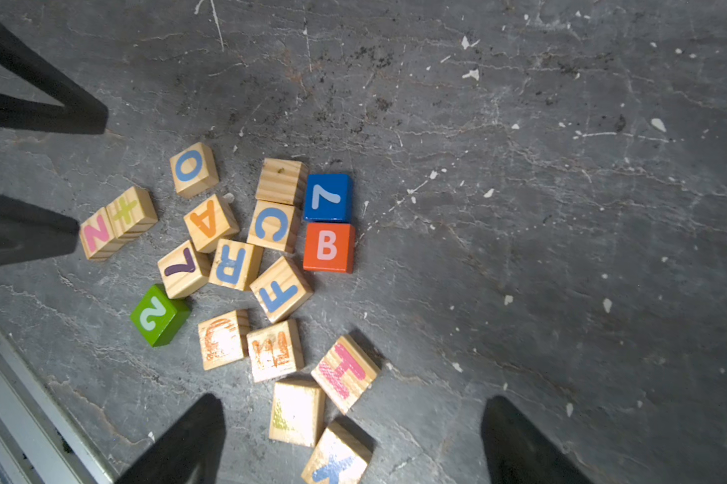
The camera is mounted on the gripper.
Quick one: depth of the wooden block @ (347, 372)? Approx. 197mm.
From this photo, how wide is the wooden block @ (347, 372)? Approx. 29mm.
